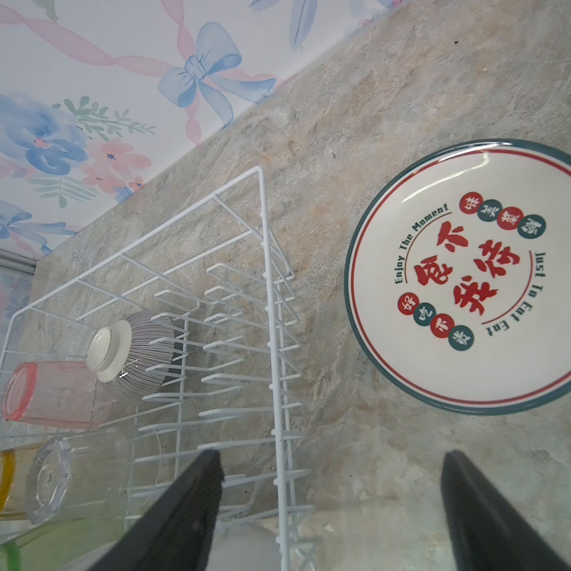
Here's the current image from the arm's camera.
From the tips of the fingers, how far forward along the approach axis is the pink translucent tumbler at x=52, y=393?
=> 22.9 centimetres
find the forward offset of the pink-striped ribbed bowl at x=135, y=346 from the fingertips along the gripper's pointing direction
=> 24.4 centimetres
How far apart sideways are the gripper tips and the pink-striped ribbed bowl at x=135, y=346, and in what direction?
=> 22.3 centimetres left
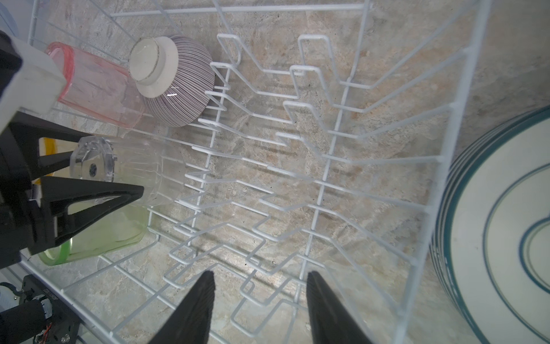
From the tips of the fingers, how far forward along the approach axis is the pink tumbler at x=95, y=86?
=> 19.9 centimetres
find the forward offset of the green tumbler at x=109, y=232 from the fingertips along the gripper's pointing direction
=> 12.4 centimetres
How far apart sideways are the gripper tips and the pink tumbler at x=95, y=86, and in what direction?
=> 20.2 centimetres left
